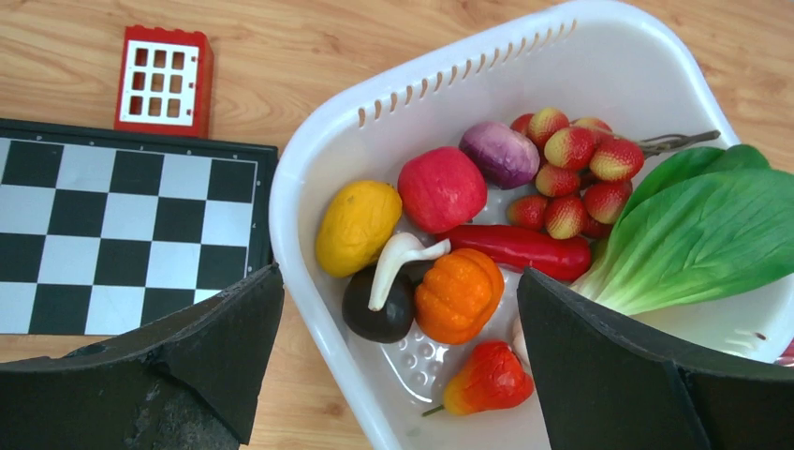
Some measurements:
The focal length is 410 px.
<question>Quick sanity check: is the white stalk located at (404,248) closer than 400 mm to the end effector tips?</question>
<answer>yes</answer>
<question>How far is the orange toy pumpkin located at (462,288) beyond where the jaws currently end, along the gripper axis? Answer in millimeters.</question>
<answer>Roughly 80 mm ahead of the tips.</answer>
<question>To grab the orange toy pumpkin located at (462,288), do I steer left or right?</question>
<answer>Looks like right.</answer>
